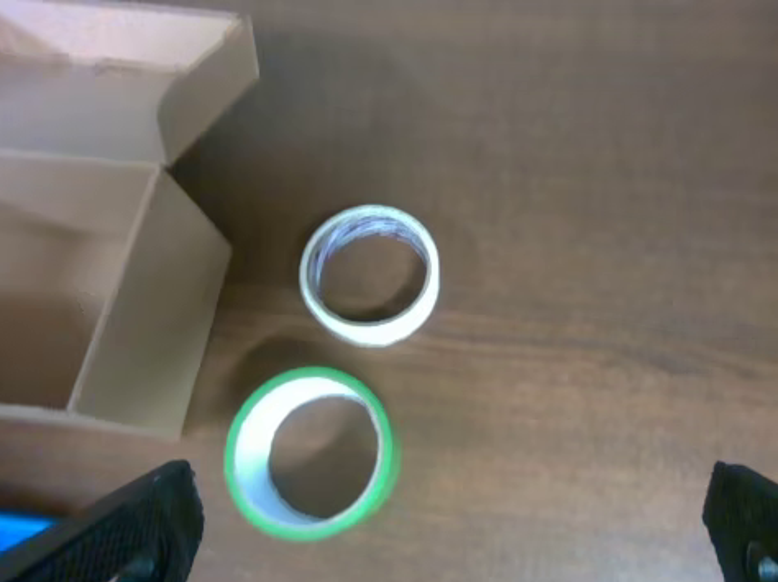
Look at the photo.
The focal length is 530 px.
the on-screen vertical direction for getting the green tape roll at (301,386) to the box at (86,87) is up
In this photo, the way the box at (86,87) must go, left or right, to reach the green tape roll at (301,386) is right.
